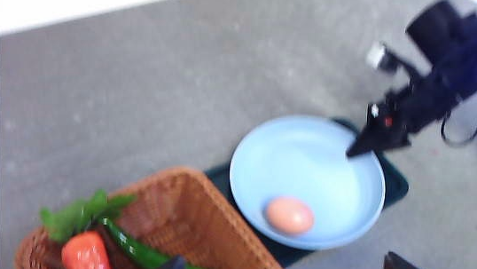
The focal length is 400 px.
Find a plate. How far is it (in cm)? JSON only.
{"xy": [293, 154], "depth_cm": 58.2}
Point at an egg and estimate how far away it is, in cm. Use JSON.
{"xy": [290, 216], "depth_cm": 47.6}
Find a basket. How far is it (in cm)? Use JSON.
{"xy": [179, 214], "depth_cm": 47.9}
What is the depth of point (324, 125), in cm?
60.9
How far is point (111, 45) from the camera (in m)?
0.672
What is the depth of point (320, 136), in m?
0.606
